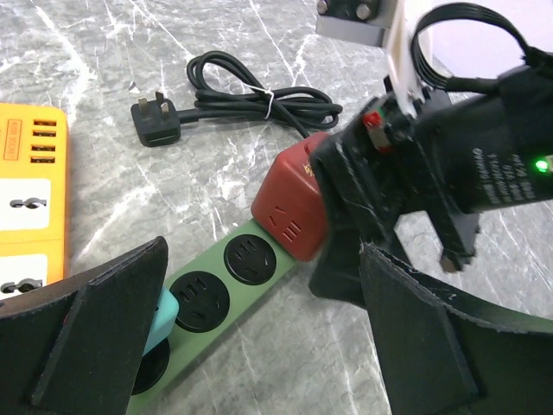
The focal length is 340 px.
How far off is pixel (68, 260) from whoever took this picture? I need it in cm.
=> 21.0 cm
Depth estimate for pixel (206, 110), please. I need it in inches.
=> 11.9 in
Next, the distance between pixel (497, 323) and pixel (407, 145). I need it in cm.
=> 9.4 cm
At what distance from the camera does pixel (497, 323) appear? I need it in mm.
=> 64 mm
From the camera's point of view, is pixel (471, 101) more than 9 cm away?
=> Yes
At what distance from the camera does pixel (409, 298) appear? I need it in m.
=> 0.092 m
